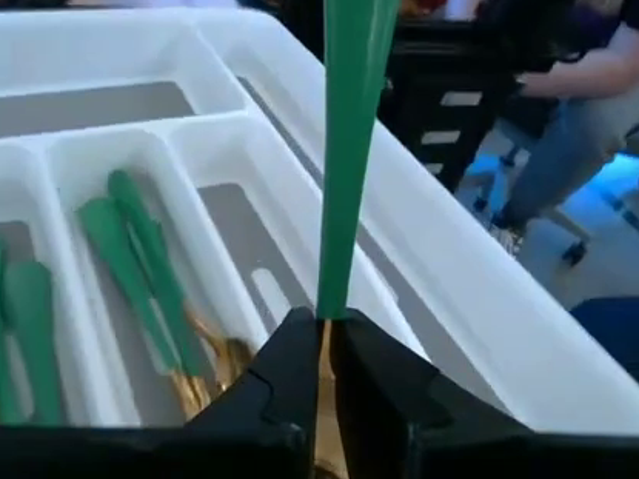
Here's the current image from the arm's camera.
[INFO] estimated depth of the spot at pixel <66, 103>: 31.3 centimeters
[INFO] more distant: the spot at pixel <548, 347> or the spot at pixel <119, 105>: The spot at pixel <119, 105>
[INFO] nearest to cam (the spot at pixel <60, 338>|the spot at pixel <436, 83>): The spot at pixel <60, 338>
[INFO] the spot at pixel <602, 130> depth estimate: 109.5 centimeters
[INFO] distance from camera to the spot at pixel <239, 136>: 28.1 centimeters
